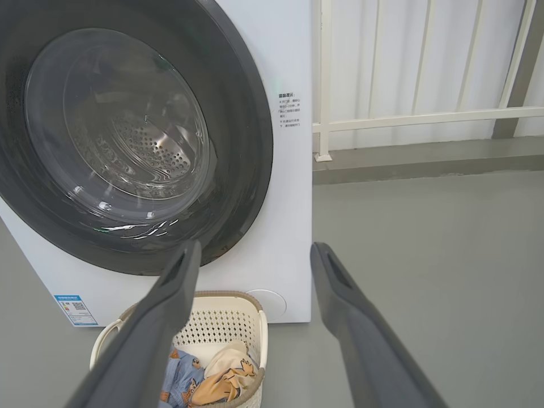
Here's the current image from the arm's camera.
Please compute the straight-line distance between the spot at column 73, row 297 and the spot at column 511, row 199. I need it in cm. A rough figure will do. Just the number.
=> 135
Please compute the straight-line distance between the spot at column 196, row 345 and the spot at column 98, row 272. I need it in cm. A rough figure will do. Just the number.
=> 25
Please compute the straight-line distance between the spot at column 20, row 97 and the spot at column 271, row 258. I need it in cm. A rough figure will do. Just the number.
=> 47
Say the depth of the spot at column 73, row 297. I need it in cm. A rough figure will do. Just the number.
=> 57
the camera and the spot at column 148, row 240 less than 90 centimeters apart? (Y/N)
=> Y.
